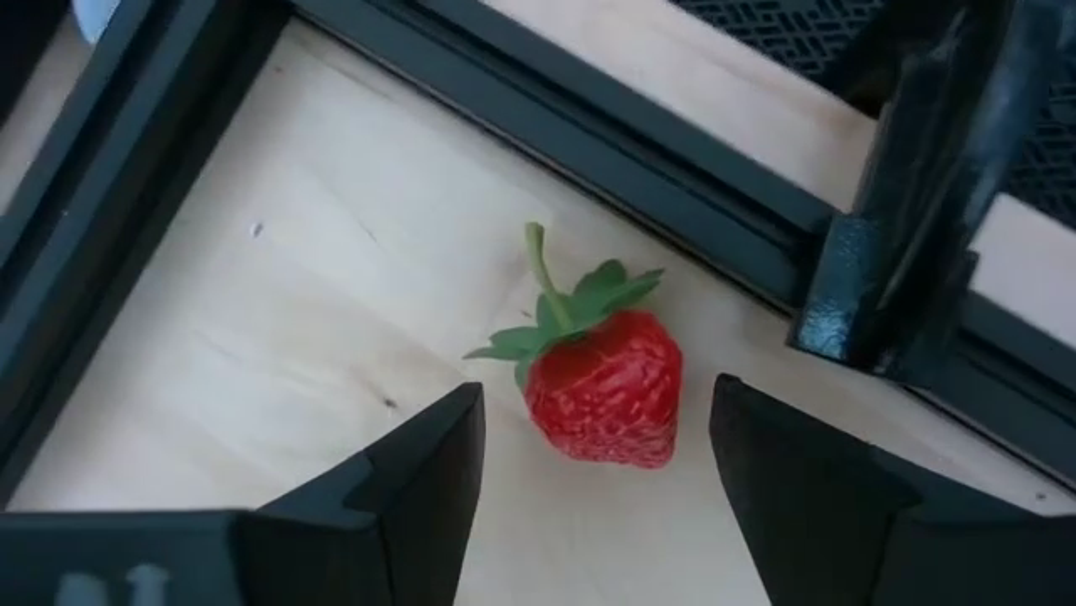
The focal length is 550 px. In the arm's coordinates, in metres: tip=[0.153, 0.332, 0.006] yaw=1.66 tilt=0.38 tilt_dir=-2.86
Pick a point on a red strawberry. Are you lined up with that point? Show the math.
Red strawberry: pixel (607, 386)
Spot straight below the gripper: (593, 403)
Offset right in the image: about 0.002 m
Offset up in the image: about 0.005 m
Image right, in the arm's axes = (cos(yaw), sin(yaw)) = (cos(1.66), sin(1.66)) = (-0.089, 0.996)
Image up, in the arm's axes = (-sin(yaw), cos(yaw)) = (-0.996, -0.089)
Move = offset right * image right + offset up * image up = 0.002 * (-0.089, 0.996) + 0.005 * (-0.996, -0.089) = (-0.005, 0.002) m
New position = tip + move = (0.153, 0.332) + (-0.005, 0.002) = (0.148, 0.334) m
Distance to move = sqrt((-0.005)^2 + 0.002^2) = 0.005 m
Lined up (within 0.02 m)? 0.005 < 0.02, so yes
